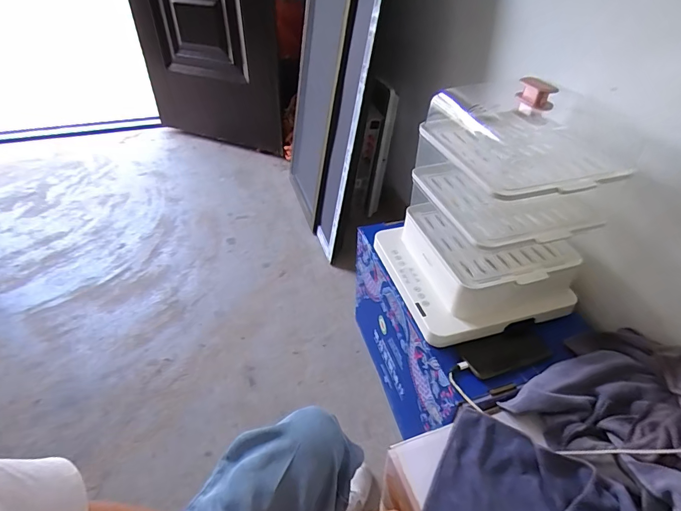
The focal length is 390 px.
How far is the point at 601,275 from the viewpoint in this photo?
2.343 feet

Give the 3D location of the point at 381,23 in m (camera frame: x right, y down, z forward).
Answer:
(0.108, -0.618, 1.043)

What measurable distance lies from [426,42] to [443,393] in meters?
1.033

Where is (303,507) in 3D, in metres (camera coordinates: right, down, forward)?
(-0.042, 0.293, 0.456)

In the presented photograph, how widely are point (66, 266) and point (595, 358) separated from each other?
165.3 cm

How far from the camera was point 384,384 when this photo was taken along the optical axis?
40.28 inches

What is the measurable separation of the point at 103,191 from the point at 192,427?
135.0 centimetres

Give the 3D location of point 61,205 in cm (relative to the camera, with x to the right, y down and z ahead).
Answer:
(-123.7, -22.4, 174.2)

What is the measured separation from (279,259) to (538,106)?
1.045m

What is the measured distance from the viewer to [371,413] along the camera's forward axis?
0.986 meters

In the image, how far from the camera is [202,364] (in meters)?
1.119

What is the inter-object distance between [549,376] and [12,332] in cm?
147.3

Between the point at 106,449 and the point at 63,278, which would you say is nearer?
the point at 106,449

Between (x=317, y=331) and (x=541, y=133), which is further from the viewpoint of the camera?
(x=317, y=331)

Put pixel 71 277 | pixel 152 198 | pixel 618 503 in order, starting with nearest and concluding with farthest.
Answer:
1. pixel 618 503
2. pixel 71 277
3. pixel 152 198

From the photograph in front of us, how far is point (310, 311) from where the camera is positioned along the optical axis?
1258mm

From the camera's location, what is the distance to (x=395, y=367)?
0.937m

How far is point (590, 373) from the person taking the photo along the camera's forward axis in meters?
0.608

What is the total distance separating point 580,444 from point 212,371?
2.923ft

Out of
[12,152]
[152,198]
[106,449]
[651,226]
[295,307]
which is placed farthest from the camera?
[12,152]

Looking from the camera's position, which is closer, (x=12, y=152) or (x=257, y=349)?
(x=257, y=349)

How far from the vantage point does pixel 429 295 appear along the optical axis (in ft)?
2.507

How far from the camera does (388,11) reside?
101.4 cm
